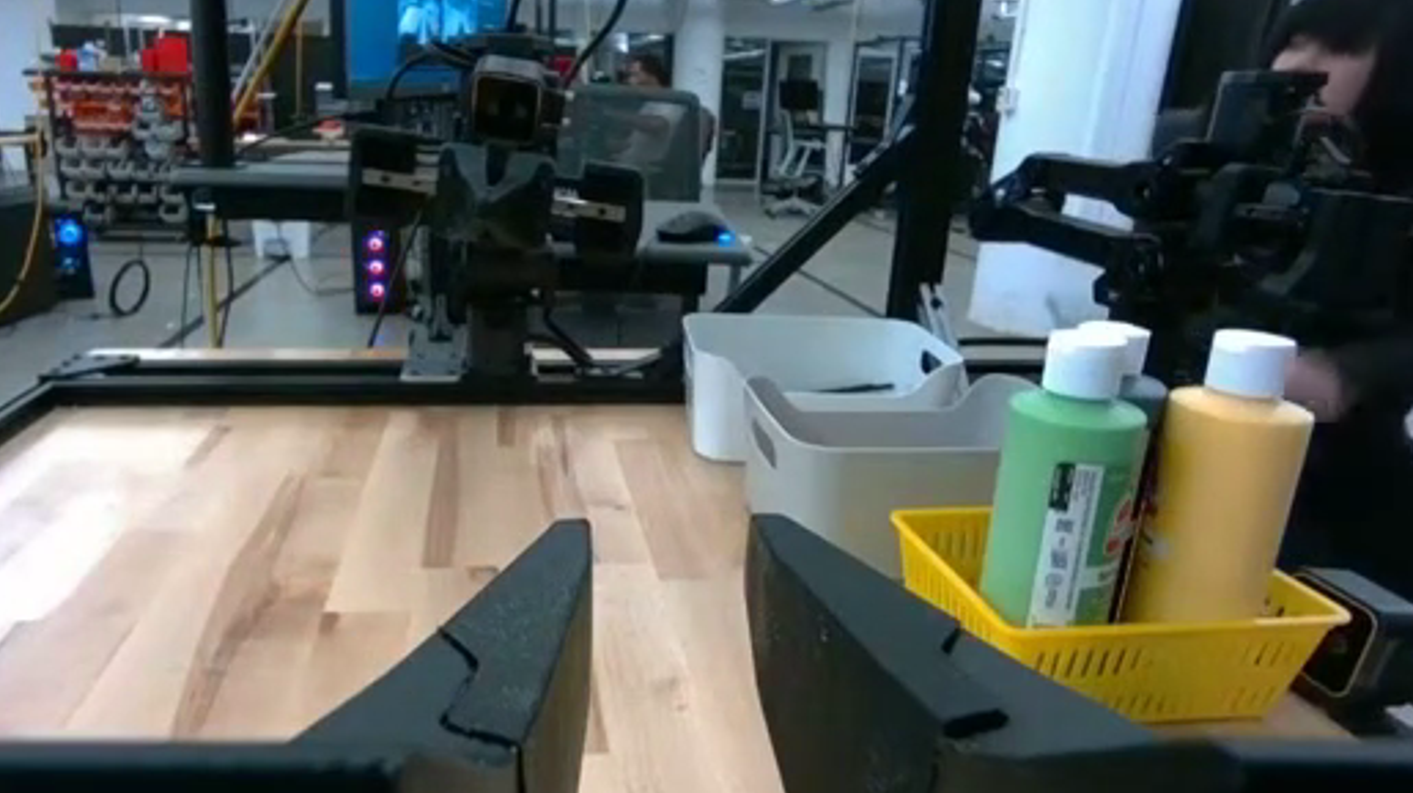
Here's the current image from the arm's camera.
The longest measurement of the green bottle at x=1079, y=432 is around 11.8 centimeters.
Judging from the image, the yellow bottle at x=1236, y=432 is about 12.0 centimeters long.
